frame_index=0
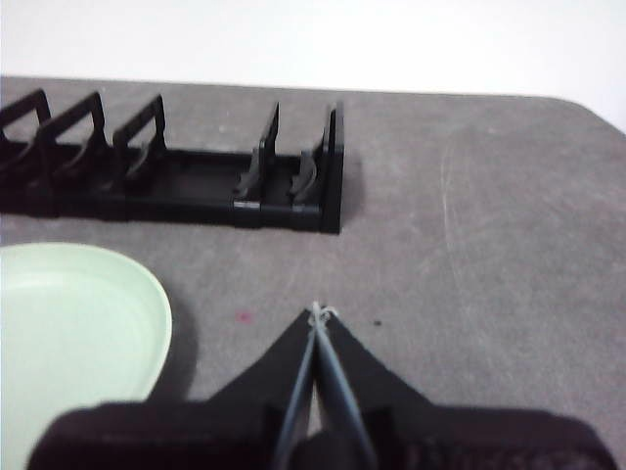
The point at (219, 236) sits 37.0 cm from the camera.
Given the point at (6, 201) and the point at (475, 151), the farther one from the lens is the point at (475, 151).
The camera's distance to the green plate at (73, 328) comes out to 27.9 cm.
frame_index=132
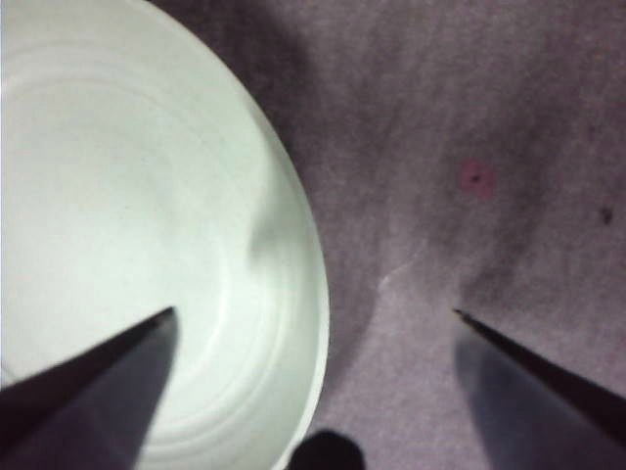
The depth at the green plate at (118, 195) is 16.6 cm.
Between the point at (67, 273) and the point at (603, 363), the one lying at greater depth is the point at (67, 273).
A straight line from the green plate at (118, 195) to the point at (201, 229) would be 3.5 cm long.
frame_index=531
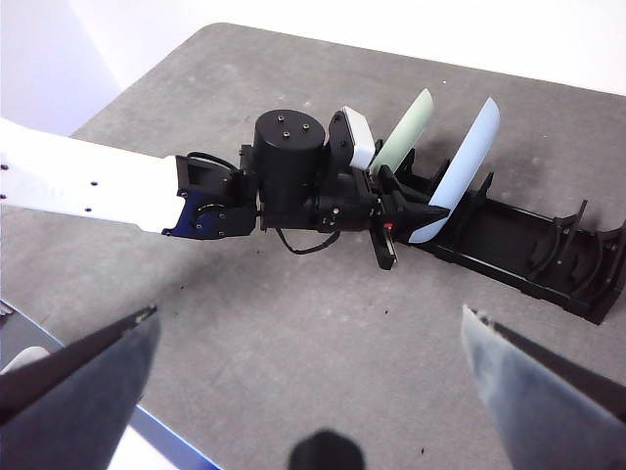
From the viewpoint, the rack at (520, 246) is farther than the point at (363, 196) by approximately 15.1 cm.
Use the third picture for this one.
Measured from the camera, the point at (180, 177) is 38.1 cm away.
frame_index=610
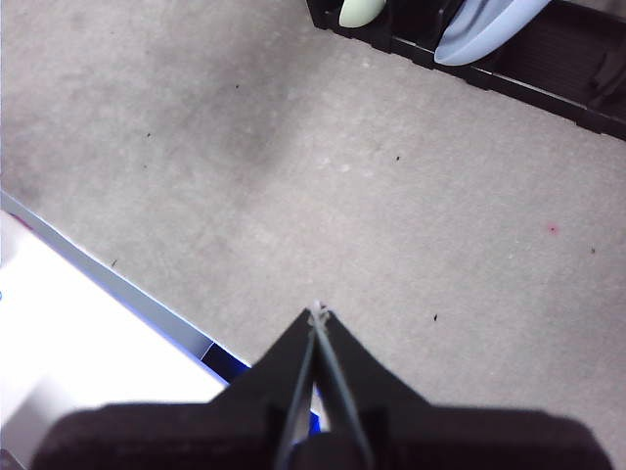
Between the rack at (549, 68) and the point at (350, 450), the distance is 47.7 cm.
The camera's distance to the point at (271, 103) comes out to 50.6 cm.
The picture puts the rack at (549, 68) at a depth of 44.2 cm.
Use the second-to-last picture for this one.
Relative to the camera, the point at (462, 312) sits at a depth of 55.1 cm.
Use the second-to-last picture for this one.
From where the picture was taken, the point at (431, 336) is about 53.9 cm away.
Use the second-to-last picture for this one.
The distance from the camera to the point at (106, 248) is 71.3 cm.
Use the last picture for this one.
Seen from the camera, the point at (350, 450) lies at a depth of 7.1 cm.
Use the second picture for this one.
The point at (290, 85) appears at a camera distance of 14.1 cm.
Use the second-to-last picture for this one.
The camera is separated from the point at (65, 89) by 140.0 cm.
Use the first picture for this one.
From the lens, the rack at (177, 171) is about 46.0 cm away.
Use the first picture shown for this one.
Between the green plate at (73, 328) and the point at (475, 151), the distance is 45.7 cm.
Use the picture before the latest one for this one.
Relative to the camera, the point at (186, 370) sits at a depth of 56.7 cm.
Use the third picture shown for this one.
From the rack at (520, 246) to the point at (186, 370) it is 46.4 cm.
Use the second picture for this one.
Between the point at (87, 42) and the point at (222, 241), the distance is 8.4 cm.
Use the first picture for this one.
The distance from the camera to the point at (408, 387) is 8.7 cm.
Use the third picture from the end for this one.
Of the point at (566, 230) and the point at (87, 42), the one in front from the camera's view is the point at (566, 230).
